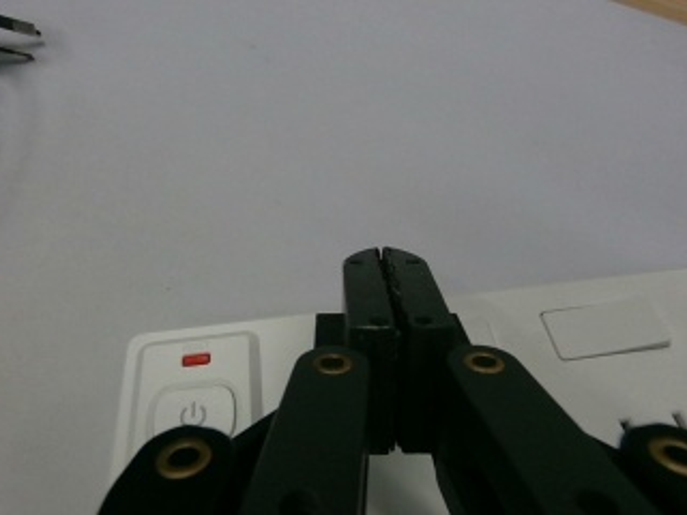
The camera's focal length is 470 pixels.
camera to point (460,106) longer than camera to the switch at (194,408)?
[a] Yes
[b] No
a
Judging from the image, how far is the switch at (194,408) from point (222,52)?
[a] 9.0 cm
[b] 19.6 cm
b
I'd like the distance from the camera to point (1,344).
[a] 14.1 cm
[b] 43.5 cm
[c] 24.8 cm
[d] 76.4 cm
a
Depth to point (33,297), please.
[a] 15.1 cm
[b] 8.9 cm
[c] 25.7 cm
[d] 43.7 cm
a
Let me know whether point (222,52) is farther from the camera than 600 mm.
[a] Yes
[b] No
b
